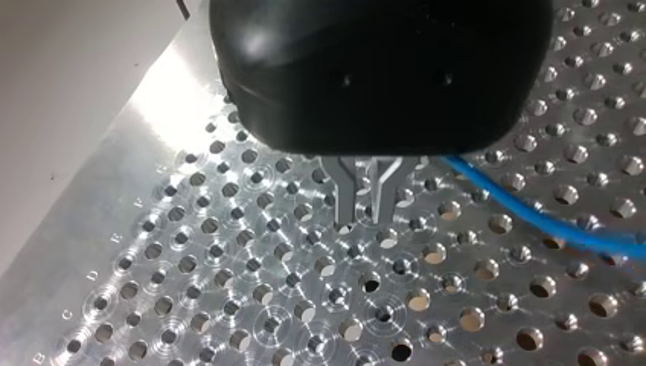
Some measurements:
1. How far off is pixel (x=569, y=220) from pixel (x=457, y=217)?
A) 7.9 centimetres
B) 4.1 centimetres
B) 4.1 centimetres
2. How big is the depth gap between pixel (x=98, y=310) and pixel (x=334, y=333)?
2.8 centimetres.
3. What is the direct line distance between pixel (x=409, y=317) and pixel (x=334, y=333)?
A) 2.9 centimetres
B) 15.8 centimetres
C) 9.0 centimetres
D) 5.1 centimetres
A) 2.9 centimetres
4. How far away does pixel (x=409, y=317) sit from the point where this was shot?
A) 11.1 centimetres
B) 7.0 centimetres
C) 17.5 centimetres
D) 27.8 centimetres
C) 17.5 centimetres
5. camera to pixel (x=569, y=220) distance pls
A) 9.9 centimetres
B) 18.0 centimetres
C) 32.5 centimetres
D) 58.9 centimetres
B) 18.0 centimetres
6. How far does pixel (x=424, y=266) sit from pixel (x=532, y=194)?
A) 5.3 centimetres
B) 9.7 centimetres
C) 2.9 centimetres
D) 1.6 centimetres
A) 5.3 centimetres
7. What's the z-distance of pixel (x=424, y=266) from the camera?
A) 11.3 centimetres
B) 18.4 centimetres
B) 18.4 centimetres
